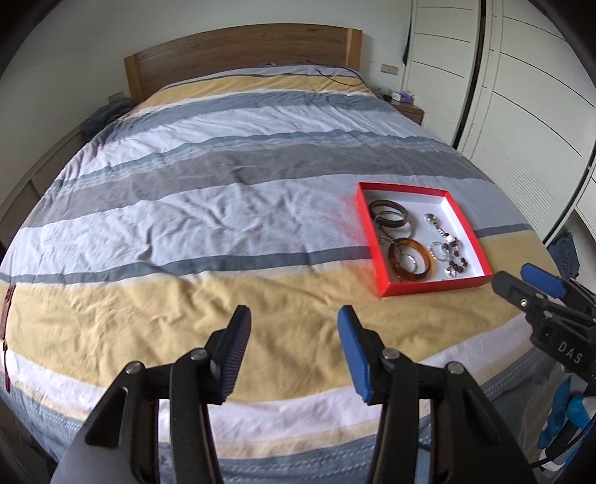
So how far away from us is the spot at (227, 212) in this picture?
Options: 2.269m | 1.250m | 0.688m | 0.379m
0.379m
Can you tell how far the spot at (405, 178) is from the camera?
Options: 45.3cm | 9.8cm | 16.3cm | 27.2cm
45.3cm
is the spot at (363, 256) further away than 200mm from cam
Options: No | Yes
Yes
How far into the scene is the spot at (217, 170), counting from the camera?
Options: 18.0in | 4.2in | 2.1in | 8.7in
18.0in
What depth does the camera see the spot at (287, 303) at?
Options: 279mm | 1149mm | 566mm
279mm
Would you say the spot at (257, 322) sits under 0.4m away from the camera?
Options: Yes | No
Yes
